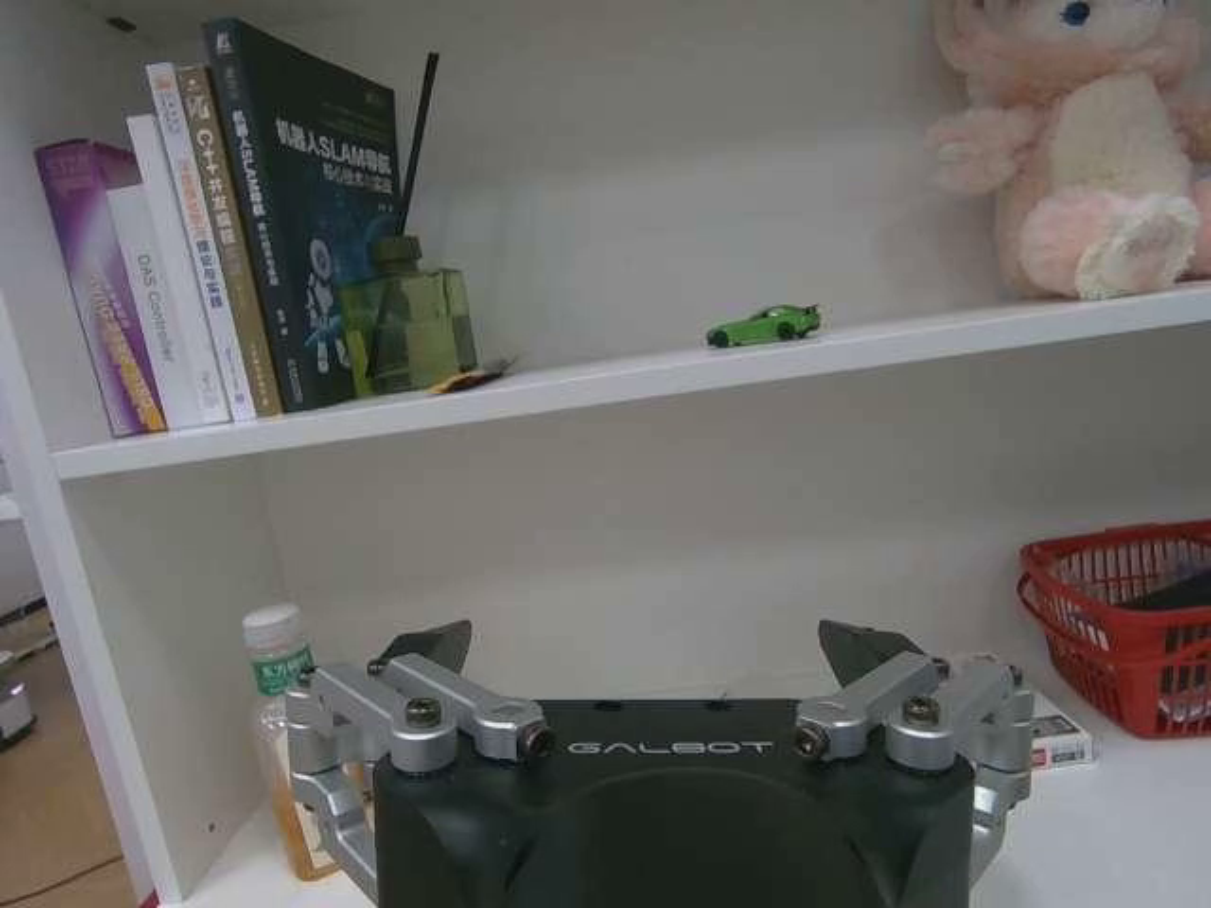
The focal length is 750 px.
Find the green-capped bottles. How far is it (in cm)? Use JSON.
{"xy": [280, 666], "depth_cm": 54.1}
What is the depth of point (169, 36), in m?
0.634
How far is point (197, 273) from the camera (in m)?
0.512
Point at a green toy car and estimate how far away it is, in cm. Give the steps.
Pixel: (767, 328)
Opposite edges: (707, 334), (821, 318)
Span in pixels = √((821 − 707)² + (334 − 318)²) = 115 px
Physical span ≈ 8.2 cm
Distance = focal length × physical span ÷ span in pixels = 750 × 8.2 ÷ 115 = 53.5 cm
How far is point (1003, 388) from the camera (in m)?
0.685
